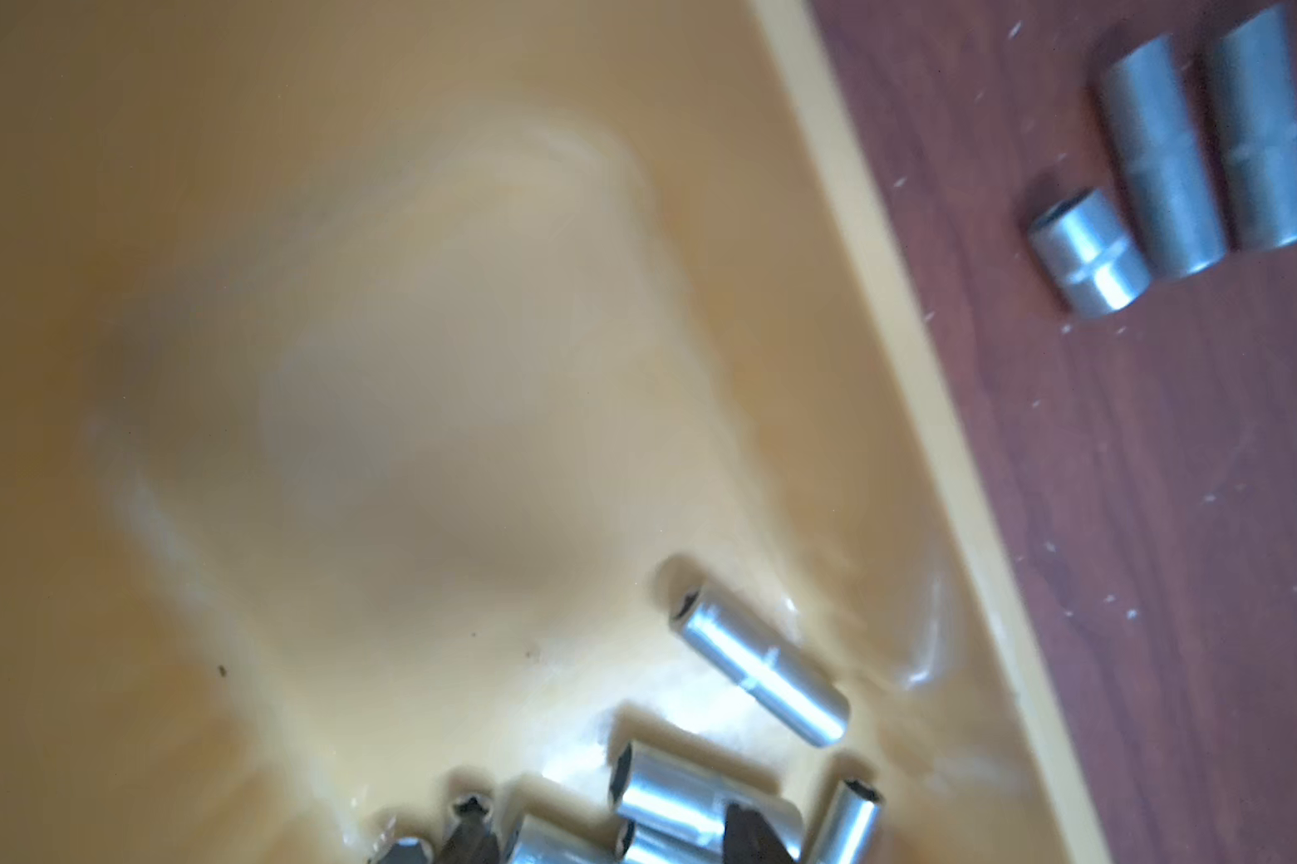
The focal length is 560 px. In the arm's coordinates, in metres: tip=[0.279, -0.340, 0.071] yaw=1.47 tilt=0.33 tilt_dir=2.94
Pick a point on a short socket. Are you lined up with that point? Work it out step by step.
Short socket: pixel (1085, 247)
Going straight down, the gripper lands at: (613, 679)
Gap right in the picture ≈ 0.105 m
Gap up in the picture ≈ 0.098 m
Picture right, in the arm's axes = (cos(yaw), sin(yaw)) = (cos(1.47), sin(1.47)) = (0.101, 0.995)
Picture up, in the arm's axes = (-sin(yaw), cos(yaw)) = (-0.995, 0.101)
Move = gap right × picture right + gap up × picture up = 0.105 × (0.101, 0.995) + 0.098 × (-0.995, 0.101) = (-0.087, 0.114) m
Goal = tip + move = (0.279, -0.340) + (-0.087, 0.114) = (0.192, -0.226) m
Length of the move = √((-0.087)² + 0.114²) = 0.143 m
Lined up (within 0.02 m)? 0.143 ≥ 0.02, so no
